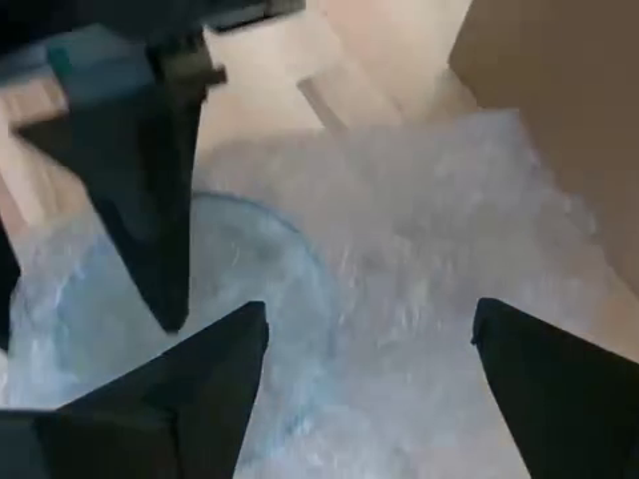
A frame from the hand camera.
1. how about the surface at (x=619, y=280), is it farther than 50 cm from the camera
No.
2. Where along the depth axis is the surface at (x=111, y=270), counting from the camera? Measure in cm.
15.6
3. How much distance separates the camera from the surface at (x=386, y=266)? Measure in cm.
24.6
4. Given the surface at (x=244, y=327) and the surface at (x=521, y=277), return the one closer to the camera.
surface at (x=244, y=327)
